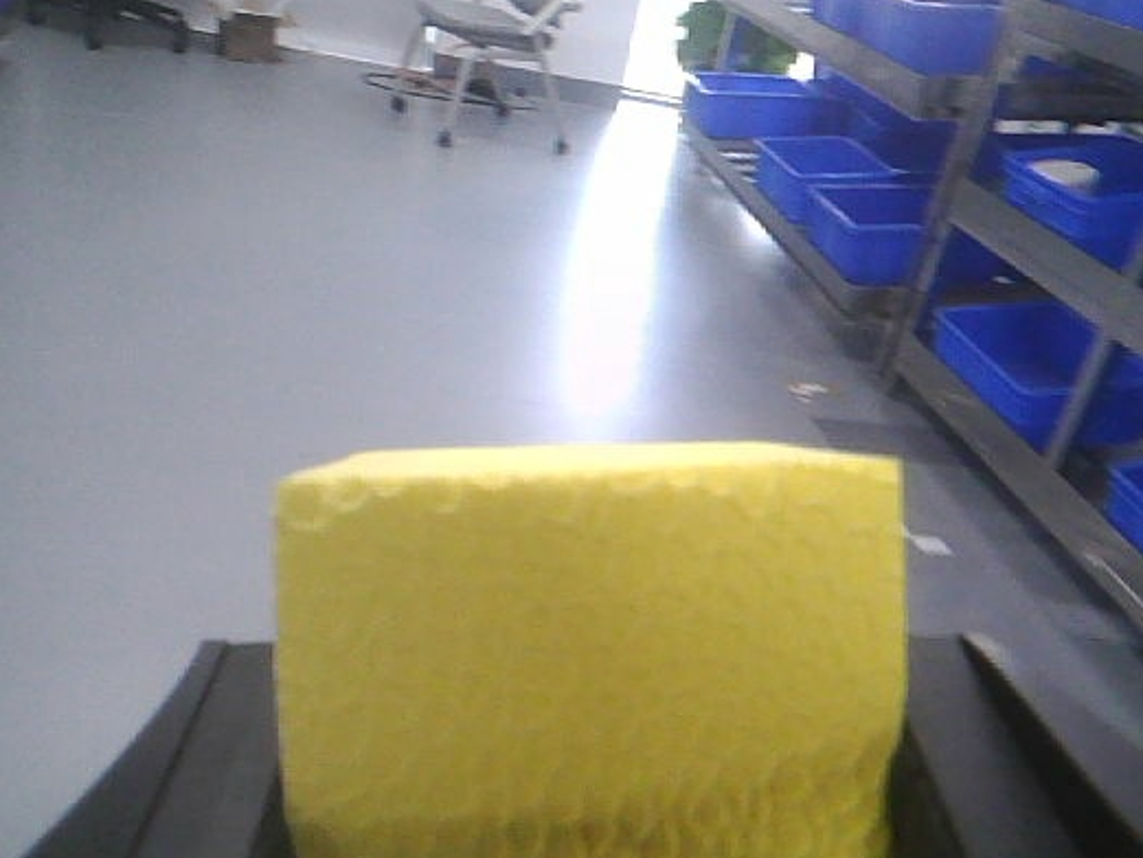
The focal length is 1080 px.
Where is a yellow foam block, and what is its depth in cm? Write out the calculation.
Location: (591, 683)
Opposite edges: (281, 710), (900, 710)
Apparent size = 900 − 281 = 619 px
Real size ≈ 5.1 cm
Depth = focal length × real size ÷ apparent size = 1080 × 5.1 ÷ 619 = 8.9 cm
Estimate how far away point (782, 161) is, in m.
3.365
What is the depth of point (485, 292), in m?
2.926
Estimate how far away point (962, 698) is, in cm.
9.7
